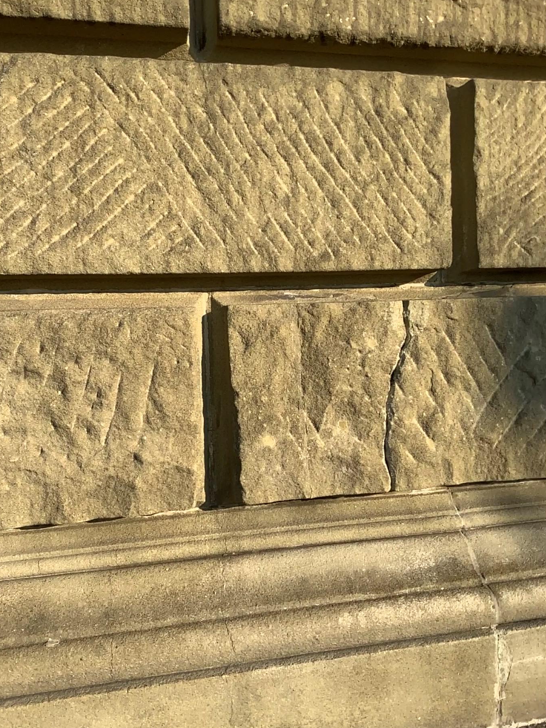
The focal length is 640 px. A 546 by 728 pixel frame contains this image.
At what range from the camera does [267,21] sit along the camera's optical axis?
1384 millimetres

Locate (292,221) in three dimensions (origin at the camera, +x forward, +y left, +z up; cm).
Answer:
(141, -4, 31)

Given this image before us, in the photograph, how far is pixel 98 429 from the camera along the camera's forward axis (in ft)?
4.35

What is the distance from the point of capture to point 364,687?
1370 mm

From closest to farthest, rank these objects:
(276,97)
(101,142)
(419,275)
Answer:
(101,142), (276,97), (419,275)

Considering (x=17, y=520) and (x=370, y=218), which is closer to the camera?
(x=17, y=520)

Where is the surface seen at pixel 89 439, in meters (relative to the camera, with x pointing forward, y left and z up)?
(1.32, 0.38, -0.15)

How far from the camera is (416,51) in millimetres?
1508

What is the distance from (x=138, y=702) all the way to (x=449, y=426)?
2.92 feet

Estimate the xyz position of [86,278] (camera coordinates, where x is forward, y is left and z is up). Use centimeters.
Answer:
(141, 41, 19)

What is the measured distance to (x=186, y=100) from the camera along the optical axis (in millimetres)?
1345

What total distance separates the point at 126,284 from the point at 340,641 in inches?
35.5

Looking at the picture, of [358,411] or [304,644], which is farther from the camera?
[358,411]

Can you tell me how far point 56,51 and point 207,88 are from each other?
31cm

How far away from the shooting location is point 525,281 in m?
1.60

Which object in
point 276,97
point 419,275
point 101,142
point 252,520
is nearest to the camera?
point 101,142

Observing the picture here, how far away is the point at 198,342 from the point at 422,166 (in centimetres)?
65

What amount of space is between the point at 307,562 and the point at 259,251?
71 centimetres

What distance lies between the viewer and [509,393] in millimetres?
1543

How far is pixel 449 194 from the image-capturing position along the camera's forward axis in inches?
61.7

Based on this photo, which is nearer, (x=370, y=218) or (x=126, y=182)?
(x=126, y=182)

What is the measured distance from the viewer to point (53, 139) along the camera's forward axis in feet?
4.20

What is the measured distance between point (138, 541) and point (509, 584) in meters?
0.85
